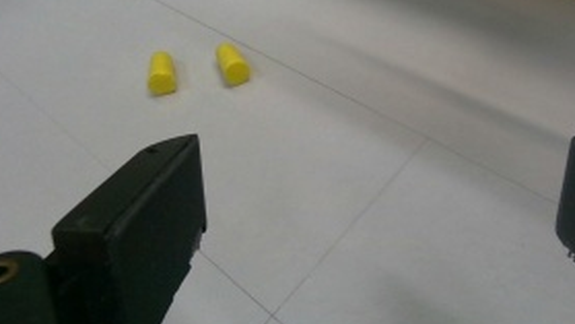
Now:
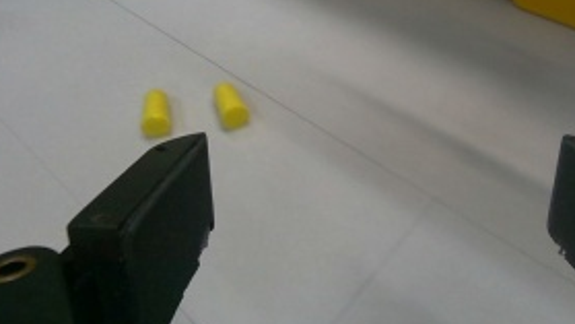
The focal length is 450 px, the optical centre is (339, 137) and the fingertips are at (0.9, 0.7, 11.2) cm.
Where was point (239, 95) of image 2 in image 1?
[240, 55]
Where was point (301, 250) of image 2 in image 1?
[300, 186]
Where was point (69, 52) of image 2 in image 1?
[77, 25]
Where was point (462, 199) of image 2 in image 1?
[455, 138]
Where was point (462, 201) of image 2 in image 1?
[455, 140]
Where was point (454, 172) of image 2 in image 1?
[447, 116]
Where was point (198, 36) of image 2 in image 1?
[201, 7]
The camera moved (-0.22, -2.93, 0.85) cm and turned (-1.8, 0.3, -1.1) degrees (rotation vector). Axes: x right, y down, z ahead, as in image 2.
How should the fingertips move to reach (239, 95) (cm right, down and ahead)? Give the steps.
Match in image 1: (240, 55)
Lens distortion: small
Corrected for the turn = (240, 55) rotated by (1.8, -0.3, 1.1) degrees = (239, 38)
Disparity in y = 38 − 95 = -57 px
Pixels from centre = 38 − 137 = -99 px
Depth = (focal length × move down − pixels from centre × move ahead) ÷ disparity = (450 × (-2.93) − (-99) × 0.85) ÷ (-57) = (-1318.5 − (-84.15)) ÷ (-57) = -1234.35 ÷ (-57) = 21.7 cm
Right of the camera = (x − centre x) × depth ÷ focal length = (239 − 339) × 21.7 ÷ 450 = -4.8 cm
Down from the camera = (y − centre y) × depth ÷ focal length = (95 − 137) × 21.7 ÷ 450 = -2.0 cm
From the fingertips = (right, down, depth) − fingertips = (-4.8, -2.0, 21.7) − (0.9, 0.7, 11.2) = (-5.7, -2.7, 10.5) cm
Between the fingers? no
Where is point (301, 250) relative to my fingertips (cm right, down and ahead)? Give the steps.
Match in image 1: (300, 186)
Lens distortion: small
Corrected for the turn = (300, 186) rotated by (1.8, -0.3, 1.1) degrees = (297, 171)
Disparity in y = 171 − 250 = -79 px
Pixels from centre = 171 − 137 = 34 px
Depth = (focal length × move down − pixels from centre × move ahead) ÷ disparity = (450 × (-2.93) − 34 × 0.85) ÷ (-79) = (-1318.5 − 28.9) ÷ (-79) = -1347.4 ÷ (-79) = 17.1 cm
Right of the camera = (x − centre x) × depth ÷ focal length = (301 − 339) × 17.1 ÷ 450 = -1.4 cm
Down from the camera = (y − centre y) × depth ÷ focal length = (250 − 137) × 17.1 ÷ 450 = 4.3 cm
From the fingertips = (right, down, depth) − fingertips = (-1.4, 4.3, 17.1) − (0.9, 0.7, 11.2) = (-2.3, 3.6, 5.9) cm
Between the fingers? no
